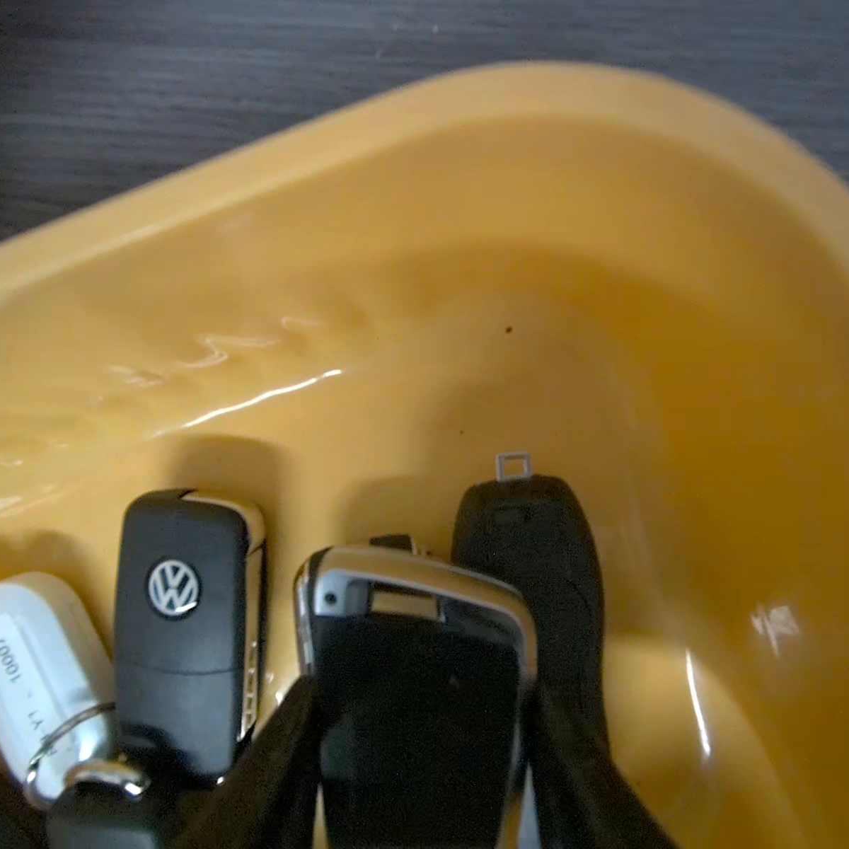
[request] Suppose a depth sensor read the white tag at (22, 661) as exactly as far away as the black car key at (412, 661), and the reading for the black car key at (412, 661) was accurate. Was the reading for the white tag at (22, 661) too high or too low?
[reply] Too low
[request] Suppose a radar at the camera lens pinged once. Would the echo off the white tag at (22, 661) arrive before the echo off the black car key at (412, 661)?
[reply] No
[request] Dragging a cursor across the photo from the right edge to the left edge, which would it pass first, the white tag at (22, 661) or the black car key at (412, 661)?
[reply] The black car key
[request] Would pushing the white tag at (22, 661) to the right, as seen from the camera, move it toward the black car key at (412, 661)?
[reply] Yes
